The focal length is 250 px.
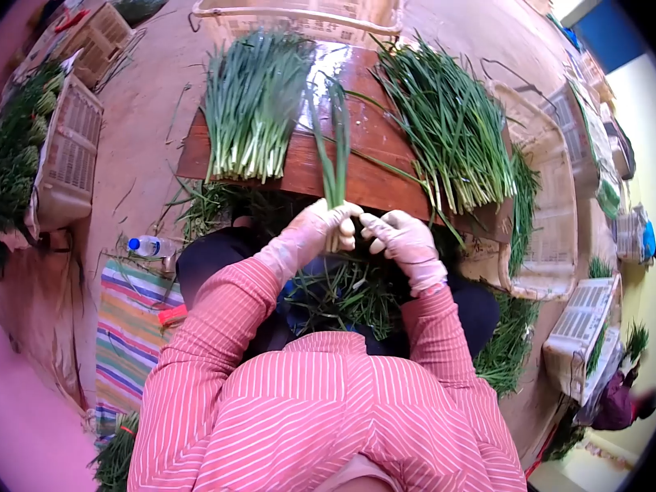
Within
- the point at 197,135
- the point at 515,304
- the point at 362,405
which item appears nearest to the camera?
the point at 362,405

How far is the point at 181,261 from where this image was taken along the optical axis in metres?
0.334

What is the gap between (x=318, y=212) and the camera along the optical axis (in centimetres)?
36.3

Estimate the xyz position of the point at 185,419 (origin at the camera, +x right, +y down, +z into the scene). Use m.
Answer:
(-0.122, 0.153, 0.155)

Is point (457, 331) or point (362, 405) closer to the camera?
point (362, 405)

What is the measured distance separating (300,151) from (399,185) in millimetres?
205

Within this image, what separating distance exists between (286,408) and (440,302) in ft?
0.781

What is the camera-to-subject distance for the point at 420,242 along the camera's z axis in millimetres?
323

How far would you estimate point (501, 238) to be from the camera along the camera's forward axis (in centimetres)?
47.9

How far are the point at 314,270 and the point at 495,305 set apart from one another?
15.62 inches

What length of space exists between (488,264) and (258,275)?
0.608 m

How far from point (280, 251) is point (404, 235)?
6.68 inches

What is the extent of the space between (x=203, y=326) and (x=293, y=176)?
1.035 ft

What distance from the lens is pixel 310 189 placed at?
466mm

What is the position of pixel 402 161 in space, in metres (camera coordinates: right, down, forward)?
(0.151, -0.170, 0.474)

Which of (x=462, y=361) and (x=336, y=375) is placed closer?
(x=336, y=375)

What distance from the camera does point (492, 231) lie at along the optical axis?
0.483 m

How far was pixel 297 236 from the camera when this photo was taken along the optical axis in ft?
1.104

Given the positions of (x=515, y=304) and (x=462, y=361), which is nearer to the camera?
(x=462, y=361)

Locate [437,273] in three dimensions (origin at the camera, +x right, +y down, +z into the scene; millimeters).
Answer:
(145, 36, 308)

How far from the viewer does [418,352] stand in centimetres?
33.3

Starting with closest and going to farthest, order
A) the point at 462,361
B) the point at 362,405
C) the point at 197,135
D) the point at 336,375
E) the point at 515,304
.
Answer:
the point at 362,405, the point at 336,375, the point at 462,361, the point at 197,135, the point at 515,304

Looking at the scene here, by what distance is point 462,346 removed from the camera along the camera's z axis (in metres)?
0.299
